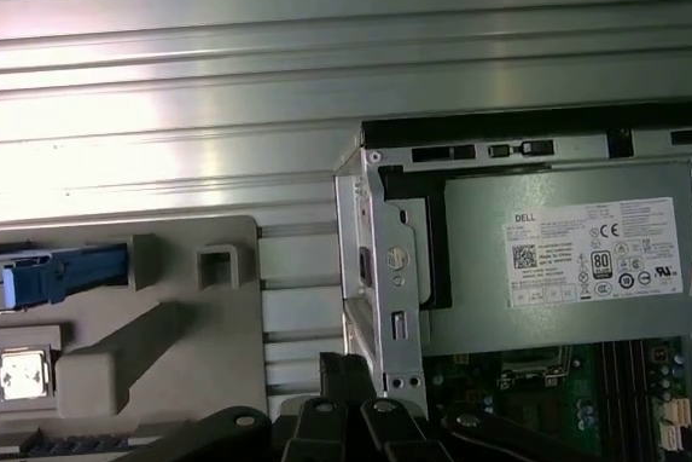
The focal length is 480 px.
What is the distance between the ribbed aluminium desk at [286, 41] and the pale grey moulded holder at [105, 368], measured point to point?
About 26.2 centimetres
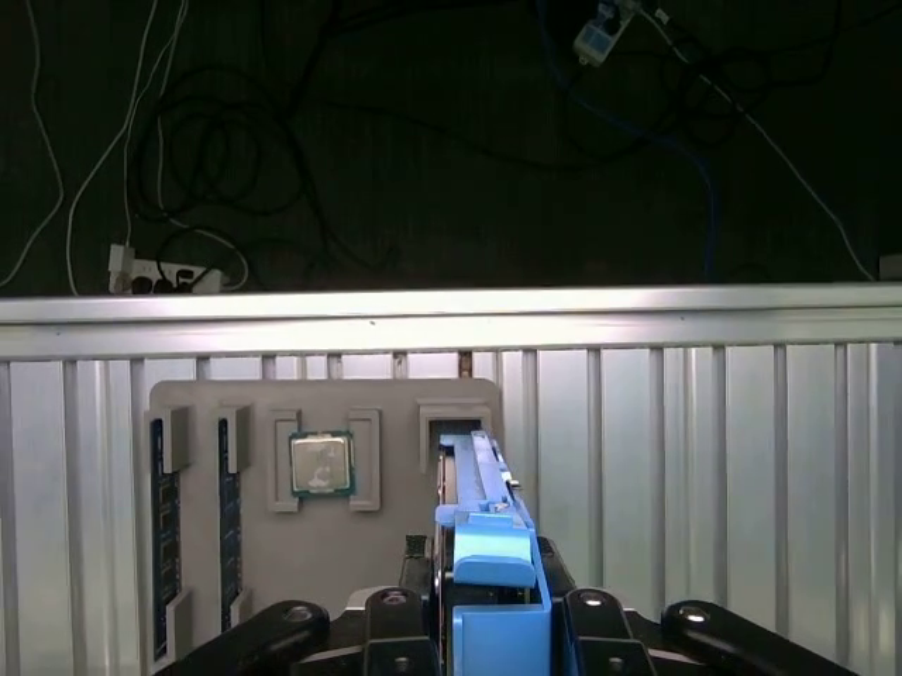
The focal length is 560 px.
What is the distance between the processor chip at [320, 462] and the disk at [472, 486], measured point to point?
About 16.6 centimetres
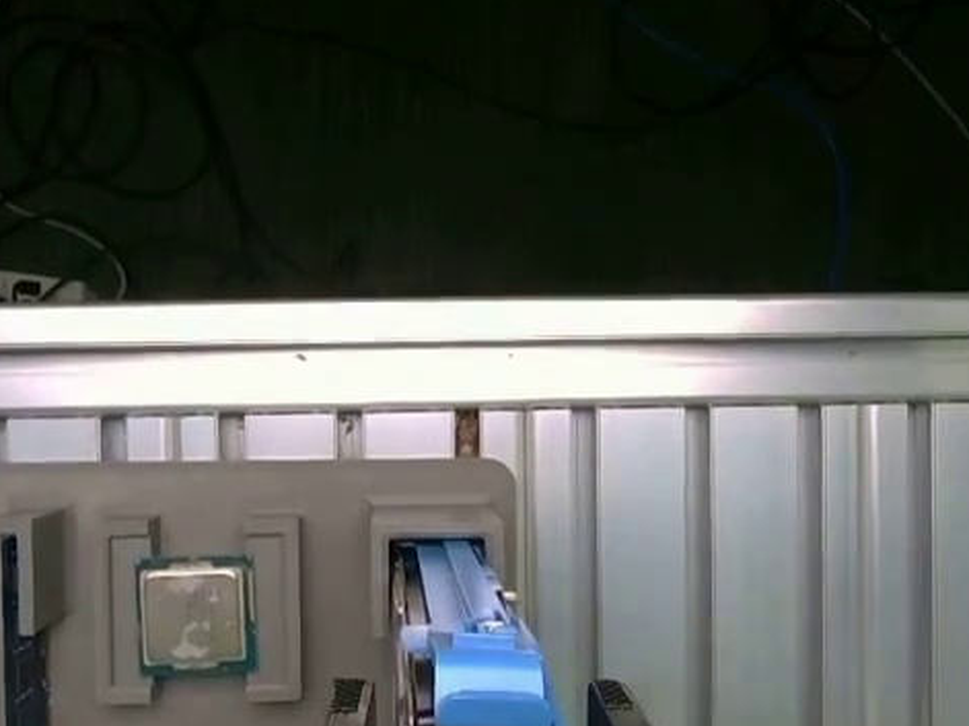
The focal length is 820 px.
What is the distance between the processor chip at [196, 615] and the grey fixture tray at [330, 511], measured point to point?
About 5.3 centimetres
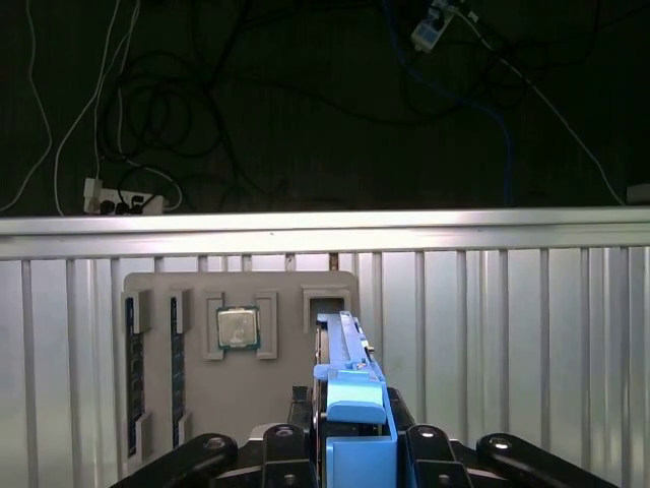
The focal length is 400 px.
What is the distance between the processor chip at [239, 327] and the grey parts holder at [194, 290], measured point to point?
About 5.3 centimetres
